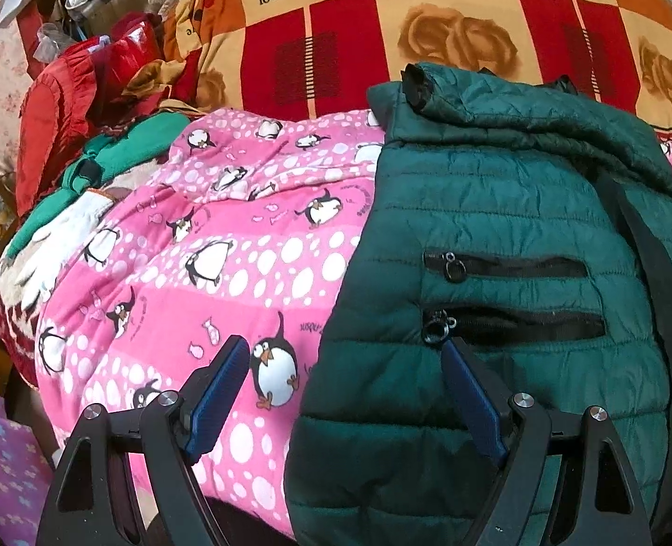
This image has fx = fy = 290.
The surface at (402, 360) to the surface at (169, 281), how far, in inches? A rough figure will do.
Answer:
9 in.
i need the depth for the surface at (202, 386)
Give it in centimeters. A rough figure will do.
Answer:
8 cm.
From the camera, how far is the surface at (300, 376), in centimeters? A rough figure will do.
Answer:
16 cm.
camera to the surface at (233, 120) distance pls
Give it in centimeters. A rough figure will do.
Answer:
40 cm.
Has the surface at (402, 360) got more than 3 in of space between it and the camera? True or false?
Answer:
True.
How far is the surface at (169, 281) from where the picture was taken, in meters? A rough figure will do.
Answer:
0.24 m.
